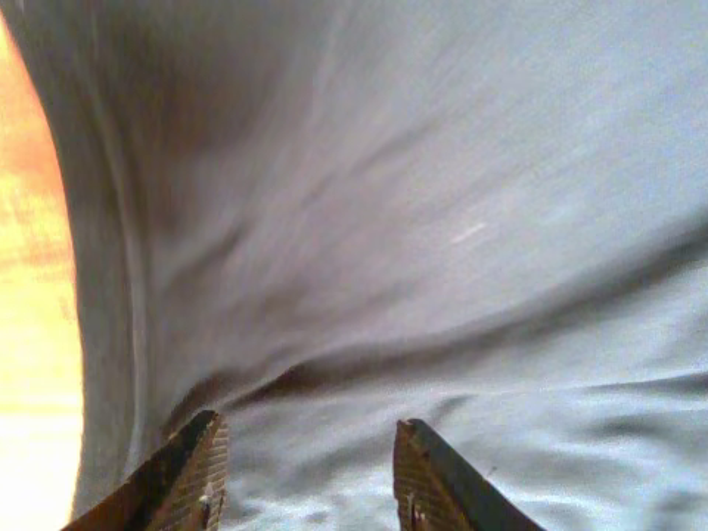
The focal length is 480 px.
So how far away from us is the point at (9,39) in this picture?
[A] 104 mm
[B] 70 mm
[A]
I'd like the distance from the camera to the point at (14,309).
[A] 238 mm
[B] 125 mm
[B]
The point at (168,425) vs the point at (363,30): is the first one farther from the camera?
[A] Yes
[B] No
[A]
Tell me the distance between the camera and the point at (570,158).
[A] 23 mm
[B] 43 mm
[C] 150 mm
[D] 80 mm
[C]
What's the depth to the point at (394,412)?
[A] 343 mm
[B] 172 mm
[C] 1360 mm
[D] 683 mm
[B]
